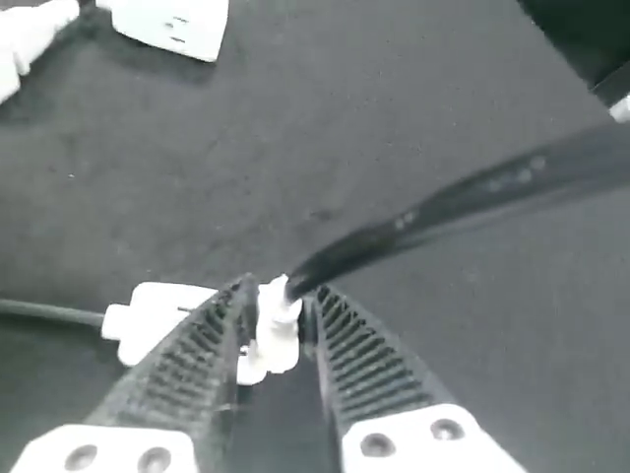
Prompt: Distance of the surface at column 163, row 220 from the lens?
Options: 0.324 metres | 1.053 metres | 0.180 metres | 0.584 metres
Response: 0.180 metres

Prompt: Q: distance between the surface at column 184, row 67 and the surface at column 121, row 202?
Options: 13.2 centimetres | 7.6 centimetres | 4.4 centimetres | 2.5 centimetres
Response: 7.6 centimetres

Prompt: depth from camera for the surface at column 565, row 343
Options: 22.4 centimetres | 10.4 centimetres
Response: 22.4 centimetres

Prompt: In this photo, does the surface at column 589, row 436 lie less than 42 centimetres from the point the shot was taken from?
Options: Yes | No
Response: Yes

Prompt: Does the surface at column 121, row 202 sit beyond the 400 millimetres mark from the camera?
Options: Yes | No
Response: No

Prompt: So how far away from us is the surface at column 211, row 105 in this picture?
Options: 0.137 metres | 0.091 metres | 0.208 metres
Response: 0.208 metres

